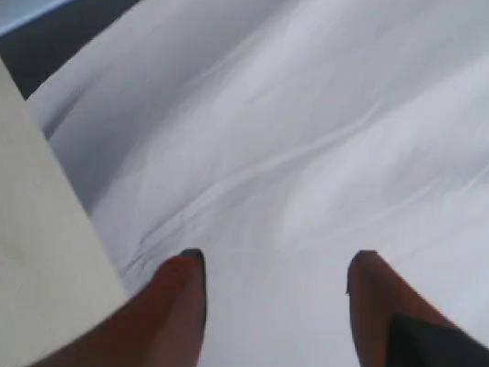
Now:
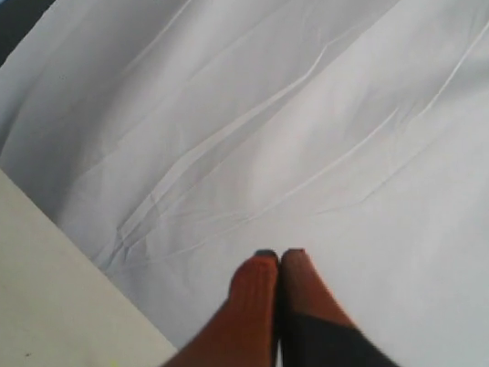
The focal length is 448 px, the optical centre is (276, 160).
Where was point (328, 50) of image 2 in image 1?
[382, 107]
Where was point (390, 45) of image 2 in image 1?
[443, 113]
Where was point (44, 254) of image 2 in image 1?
[74, 249]
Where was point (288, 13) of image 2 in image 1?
[350, 64]
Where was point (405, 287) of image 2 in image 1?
hidden
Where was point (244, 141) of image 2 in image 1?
[284, 178]
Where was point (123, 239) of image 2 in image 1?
[144, 251]
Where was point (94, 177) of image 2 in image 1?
[131, 183]
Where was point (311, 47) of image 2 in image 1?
[366, 101]
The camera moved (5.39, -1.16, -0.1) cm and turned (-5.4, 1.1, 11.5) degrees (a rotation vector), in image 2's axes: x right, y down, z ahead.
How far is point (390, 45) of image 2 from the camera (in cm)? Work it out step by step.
In image 1: (443, 113)
Lens distortion: small
Without the rotation = (443, 113) rotated by (5.4, -1.1, -11.5) degrees = (419, 38)
Disparity in x = 419 - 390 = 29 px
Pixels from centre = 419 - 276 = 143 px
Depth = (focal length * move right - pixels from centre * move ahead) / disparity = (448 * 5.39 - 143 * (-0.1)) / 29 = (2414.72 - (-14.3)) / 29 = 2429.02 / 29 = 83.8 cm
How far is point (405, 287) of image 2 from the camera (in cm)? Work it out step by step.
In image 1: hidden, so can't triangulate
Depth: about 85.1 cm
